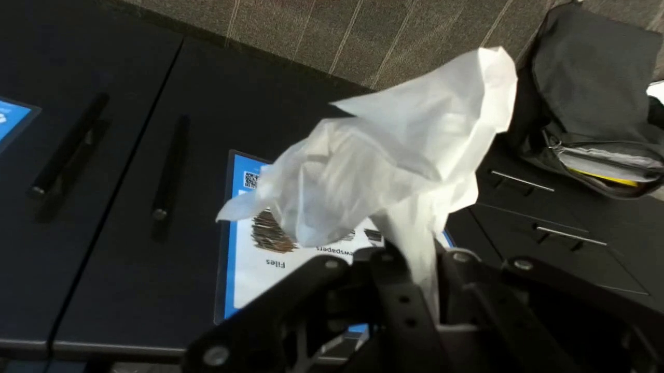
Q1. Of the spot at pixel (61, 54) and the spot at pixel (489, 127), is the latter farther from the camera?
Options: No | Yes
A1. No

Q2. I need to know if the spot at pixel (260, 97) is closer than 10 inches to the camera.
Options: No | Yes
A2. No

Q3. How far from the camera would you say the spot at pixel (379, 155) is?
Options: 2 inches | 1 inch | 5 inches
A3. 5 inches

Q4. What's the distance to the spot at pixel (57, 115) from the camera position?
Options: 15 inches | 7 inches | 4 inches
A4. 15 inches

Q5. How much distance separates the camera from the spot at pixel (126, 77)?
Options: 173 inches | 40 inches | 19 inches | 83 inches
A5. 19 inches

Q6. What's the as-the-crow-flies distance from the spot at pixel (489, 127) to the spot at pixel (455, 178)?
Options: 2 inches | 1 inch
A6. 1 inch

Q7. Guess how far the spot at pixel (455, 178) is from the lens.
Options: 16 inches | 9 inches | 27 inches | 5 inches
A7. 5 inches

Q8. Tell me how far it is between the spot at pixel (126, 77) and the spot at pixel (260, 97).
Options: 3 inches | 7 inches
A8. 7 inches

